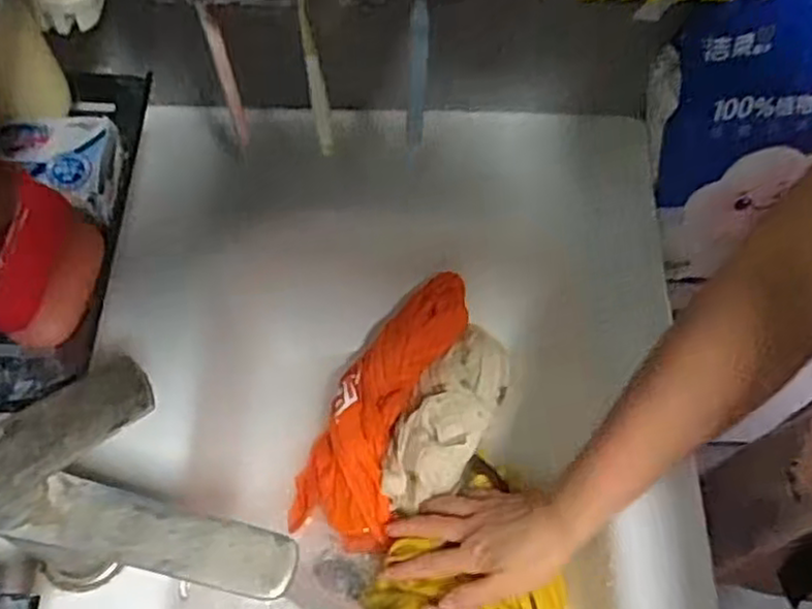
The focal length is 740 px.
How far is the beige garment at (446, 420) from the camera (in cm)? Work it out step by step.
Edges: (494, 337), (394, 513)
Real size: about 17.8 cm
Size in pixels = sqrt((494 - 394)^2 + (513 - 337)^2) = 202 px
Depth = focal length * real size / size in pixels = 740 * 17.8 / 202 = 65.2 cm
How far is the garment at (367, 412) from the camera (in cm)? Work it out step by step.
Edges: (450, 270), (345, 549)
Real size: about 26.2 cm
Size in pixels = sqrt((450 - 345)^2 + (549 - 270)^2) = 298 px
Depth = focal length * real size / size in pixels = 740 * 26.2 / 298 = 65.1 cm
